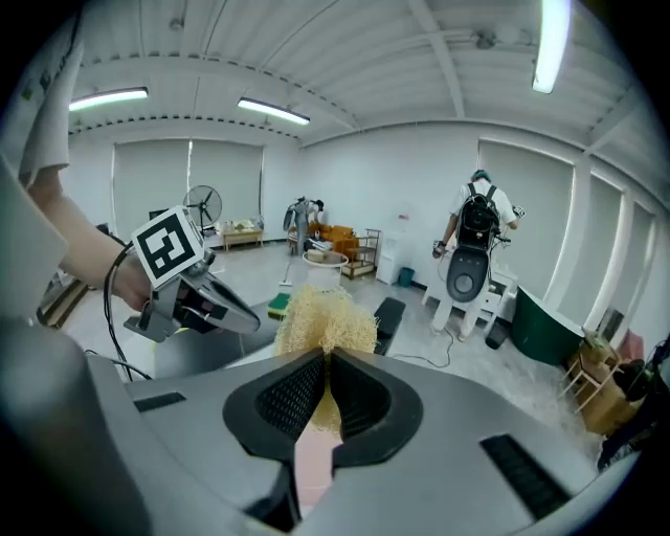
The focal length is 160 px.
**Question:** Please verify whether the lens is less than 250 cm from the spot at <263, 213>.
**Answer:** No.

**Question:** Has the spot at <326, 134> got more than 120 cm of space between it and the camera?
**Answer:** Yes.

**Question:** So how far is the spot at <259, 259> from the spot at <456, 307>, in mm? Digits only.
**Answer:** 3281

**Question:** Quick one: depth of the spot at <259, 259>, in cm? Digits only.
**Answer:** 279.9

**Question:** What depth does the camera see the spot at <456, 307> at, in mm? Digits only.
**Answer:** 1767

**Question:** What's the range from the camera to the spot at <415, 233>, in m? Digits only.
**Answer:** 2.270

